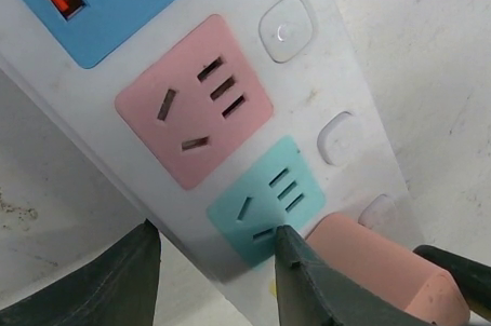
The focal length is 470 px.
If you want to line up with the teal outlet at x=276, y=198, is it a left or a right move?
right
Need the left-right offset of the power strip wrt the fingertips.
left by 1.2cm
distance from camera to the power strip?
10.5cm
